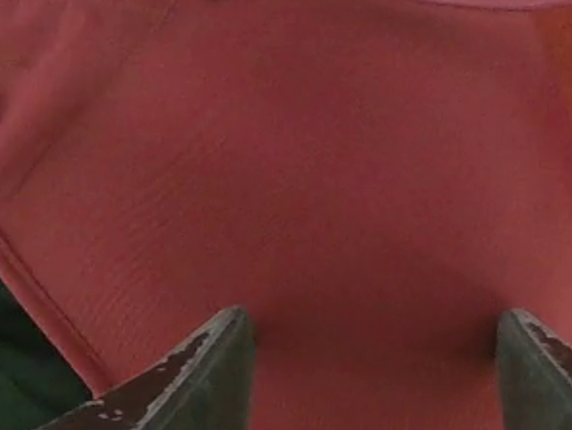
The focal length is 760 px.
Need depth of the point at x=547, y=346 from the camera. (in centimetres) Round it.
12cm
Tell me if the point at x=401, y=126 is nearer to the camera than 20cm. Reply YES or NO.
YES
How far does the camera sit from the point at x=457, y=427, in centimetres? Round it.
16cm
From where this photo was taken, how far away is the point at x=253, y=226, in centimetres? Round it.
17cm
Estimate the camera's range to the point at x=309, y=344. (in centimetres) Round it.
16cm
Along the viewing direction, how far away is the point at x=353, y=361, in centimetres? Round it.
16cm
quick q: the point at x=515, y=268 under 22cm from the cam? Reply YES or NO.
YES
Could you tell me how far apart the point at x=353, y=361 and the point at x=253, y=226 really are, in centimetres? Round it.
4cm
